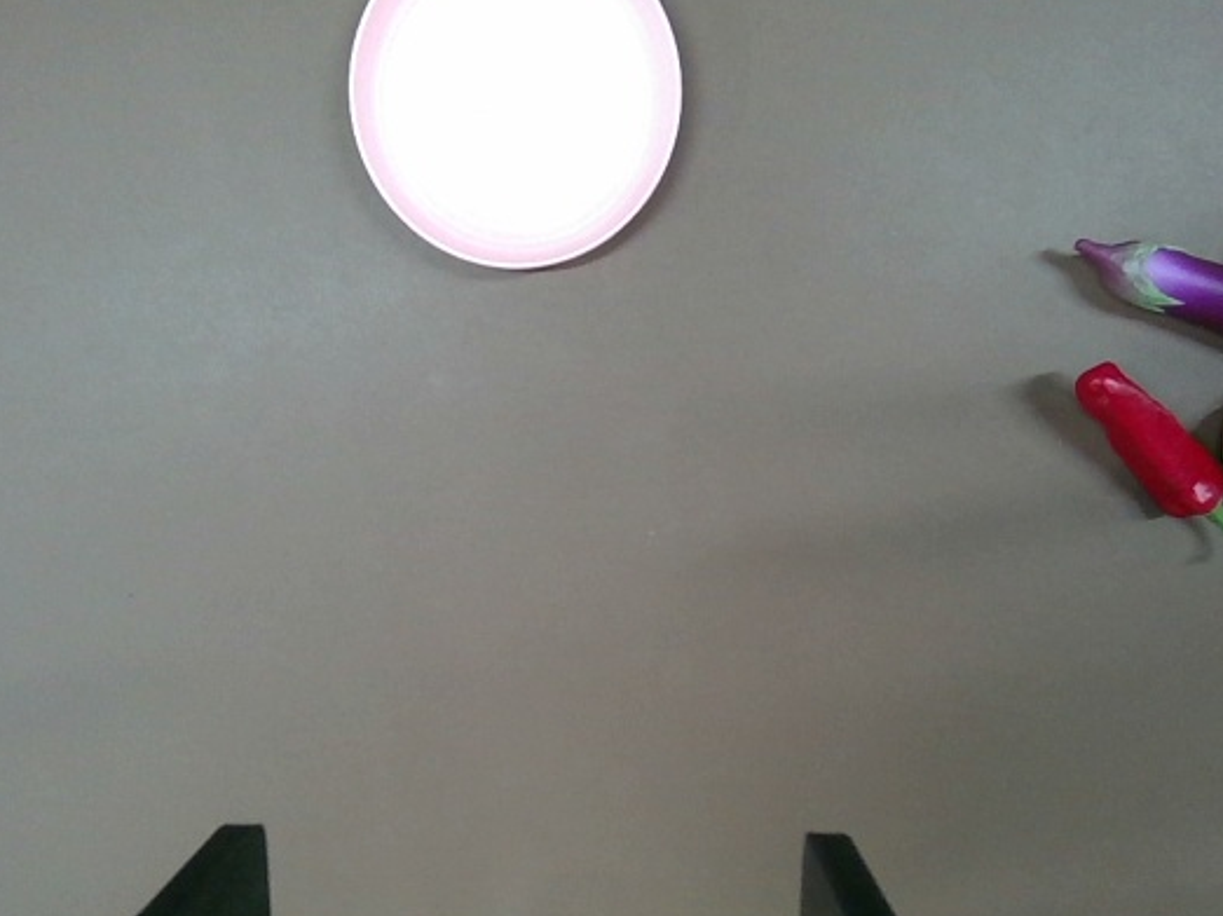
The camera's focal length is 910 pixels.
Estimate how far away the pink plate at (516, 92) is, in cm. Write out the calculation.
Real size ≈ 19.4 cm
Edges: (352, 119), (678, 119)
Size in pixels = 678 - 352 = 326 px
Distance = focal length * real size / size in pixels = 910 * 19.4 / 326 = 54.2 cm
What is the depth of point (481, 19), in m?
0.543
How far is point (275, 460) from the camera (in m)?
0.615
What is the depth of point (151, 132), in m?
0.568
